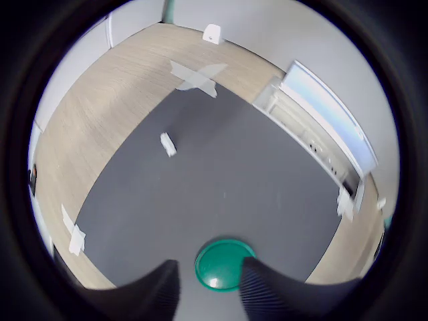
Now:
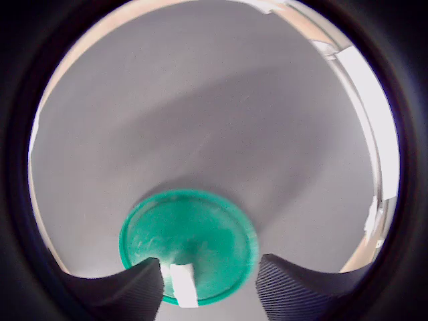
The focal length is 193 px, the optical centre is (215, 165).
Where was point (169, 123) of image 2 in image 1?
[196, 218]
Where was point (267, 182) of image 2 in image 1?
[245, 224]
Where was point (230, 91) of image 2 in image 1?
[215, 192]
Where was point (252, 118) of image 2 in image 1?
[229, 201]
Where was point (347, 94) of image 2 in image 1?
[290, 135]
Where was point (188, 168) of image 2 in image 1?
[211, 232]
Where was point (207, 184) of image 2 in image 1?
[221, 235]
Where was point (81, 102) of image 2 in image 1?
[136, 219]
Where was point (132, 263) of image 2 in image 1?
[202, 278]
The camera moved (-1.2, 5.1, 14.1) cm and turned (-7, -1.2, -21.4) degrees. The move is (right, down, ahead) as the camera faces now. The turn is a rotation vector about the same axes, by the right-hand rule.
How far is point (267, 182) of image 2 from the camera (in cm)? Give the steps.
Match in image 1: (245, 224)
Lens distortion: small
With the camera's turn undone = (245, 224) rotated by (7, 1.2, 21.4) degrees = (229, 207)
Parallax in x = 229 - 267 = -38 px
Pixels from centre = 229 - 215 = 14 px
Depth = (focal length * move right - pixels from centre * move ahead) / parallax = (193 * (-1.2) - 14 * 14.1) / (-38) = (-231.6 - 197.4) / (-38) = -429 / (-38) = 11.3 cm
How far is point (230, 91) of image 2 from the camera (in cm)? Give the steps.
Match in image 1: (215, 192)
Lens distortion: too large to triangulate
Depth by eye ~ 11.2 cm
